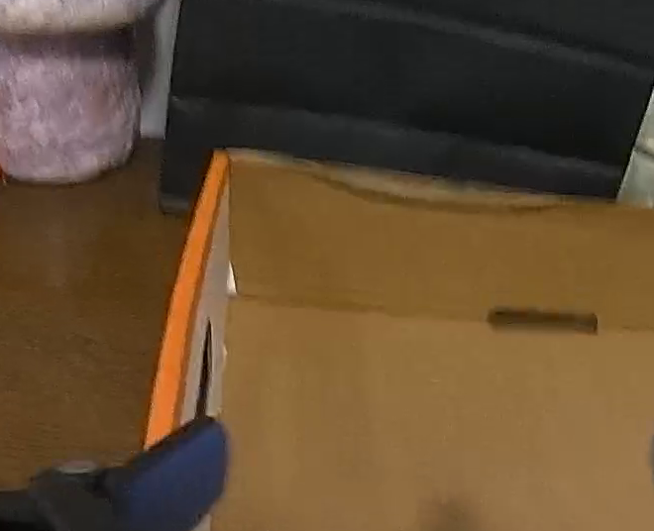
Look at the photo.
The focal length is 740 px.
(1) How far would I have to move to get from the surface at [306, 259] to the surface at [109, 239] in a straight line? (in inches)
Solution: Roughly 4.5 inches
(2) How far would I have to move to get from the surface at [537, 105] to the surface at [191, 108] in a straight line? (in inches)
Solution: Roughly 7.2 inches
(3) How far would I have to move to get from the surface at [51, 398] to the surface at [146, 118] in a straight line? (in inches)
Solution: Roughly 9.8 inches
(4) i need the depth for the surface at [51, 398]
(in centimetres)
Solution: Roughly 27.3 centimetres
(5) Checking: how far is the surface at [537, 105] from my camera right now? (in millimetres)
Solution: Roughly 374 millimetres
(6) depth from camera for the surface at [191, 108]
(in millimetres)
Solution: Roughly 380 millimetres
